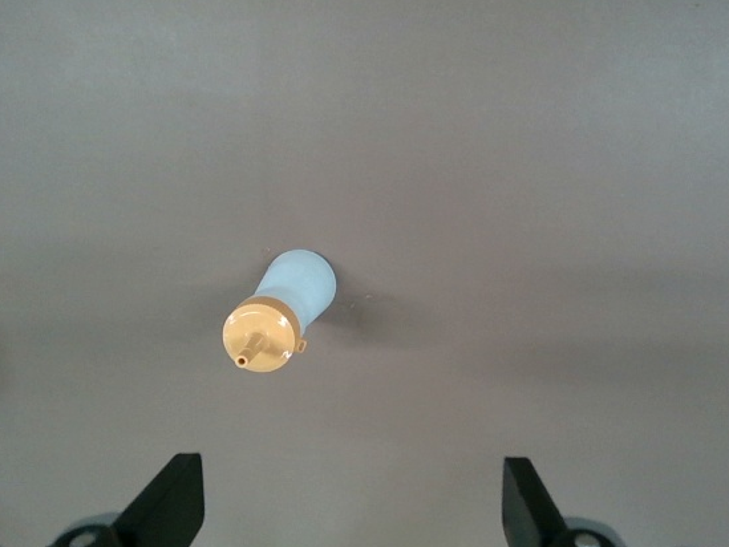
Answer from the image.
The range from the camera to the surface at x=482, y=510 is 0.571 m.
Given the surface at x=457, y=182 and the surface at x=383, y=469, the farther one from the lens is the surface at x=383, y=469.
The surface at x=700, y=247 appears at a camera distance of 0.480 m.
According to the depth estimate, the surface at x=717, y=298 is 0.490 m from the camera.
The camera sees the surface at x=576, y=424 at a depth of 0.535 m.
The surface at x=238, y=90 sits 0.484 m from the camera.
